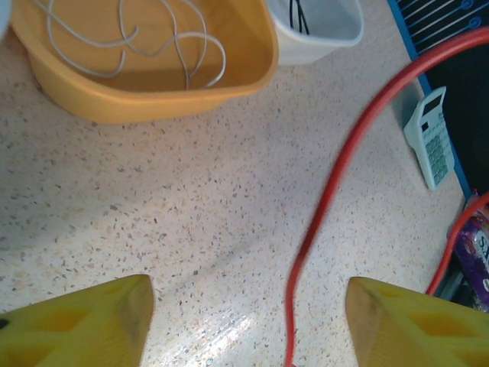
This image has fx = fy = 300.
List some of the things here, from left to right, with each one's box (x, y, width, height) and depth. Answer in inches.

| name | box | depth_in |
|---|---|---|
| orange plastic bin | [11, 0, 267, 124] | 8.7 |
| white cable | [33, 0, 106, 48] | 8.2 |
| white plastic bin | [267, 0, 97, 65] | 13.4 |
| black cable | [289, 0, 20, 35] | 13.4 |
| light blue calculator | [403, 87, 52, 103] | 17.8 |
| purple snack package | [455, 207, 34, 102] | 18.1 |

